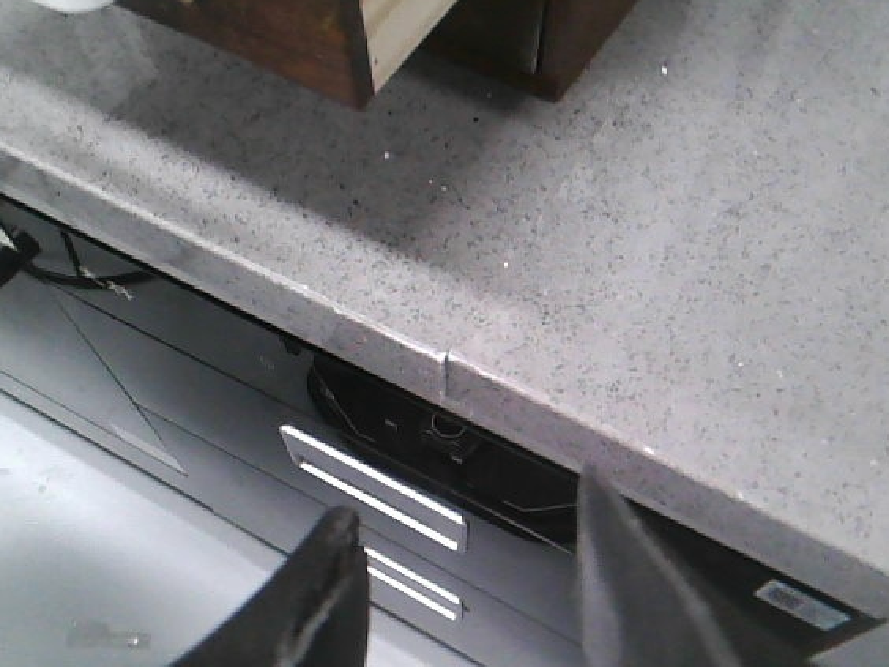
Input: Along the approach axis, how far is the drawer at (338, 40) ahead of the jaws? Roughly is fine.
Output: About 17 cm.
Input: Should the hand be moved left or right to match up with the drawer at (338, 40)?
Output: Left.
